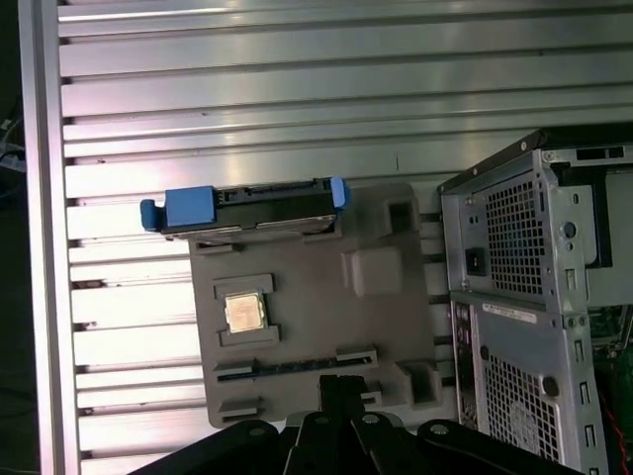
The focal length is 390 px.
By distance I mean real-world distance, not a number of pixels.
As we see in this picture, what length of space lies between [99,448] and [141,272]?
0.17m

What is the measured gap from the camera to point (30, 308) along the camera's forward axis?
1.18m

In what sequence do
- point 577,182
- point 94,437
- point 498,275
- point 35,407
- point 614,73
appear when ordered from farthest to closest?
point 35,407 → point 614,73 → point 94,437 → point 498,275 → point 577,182

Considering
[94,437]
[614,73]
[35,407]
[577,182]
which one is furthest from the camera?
[35,407]

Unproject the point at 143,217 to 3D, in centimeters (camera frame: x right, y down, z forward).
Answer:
(-9.3, -1.4, 21.2)

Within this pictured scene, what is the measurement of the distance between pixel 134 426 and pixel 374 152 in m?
0.35

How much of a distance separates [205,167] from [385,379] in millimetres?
265

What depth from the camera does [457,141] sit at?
386mm

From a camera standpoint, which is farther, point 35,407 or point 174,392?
point 35,407

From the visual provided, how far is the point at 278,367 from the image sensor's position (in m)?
0.36

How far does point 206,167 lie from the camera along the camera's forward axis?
1.244 ft

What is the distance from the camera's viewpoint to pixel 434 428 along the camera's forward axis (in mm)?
108

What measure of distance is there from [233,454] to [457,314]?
0.30m

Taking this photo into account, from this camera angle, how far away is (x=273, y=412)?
361mm

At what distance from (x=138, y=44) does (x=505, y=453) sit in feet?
1.44

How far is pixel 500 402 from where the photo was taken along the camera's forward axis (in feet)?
0.93

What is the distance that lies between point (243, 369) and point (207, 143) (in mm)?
215

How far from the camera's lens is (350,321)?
0.37m

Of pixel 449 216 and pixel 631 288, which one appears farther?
pixel 449 216

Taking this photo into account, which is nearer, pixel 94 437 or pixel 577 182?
pixel 577 182

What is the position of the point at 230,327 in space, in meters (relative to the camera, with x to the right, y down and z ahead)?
(-0.076, 0.075, 0.353)

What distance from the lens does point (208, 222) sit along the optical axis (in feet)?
0.71

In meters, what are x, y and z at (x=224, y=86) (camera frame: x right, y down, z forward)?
(-0.089, -0.154, 0.383)
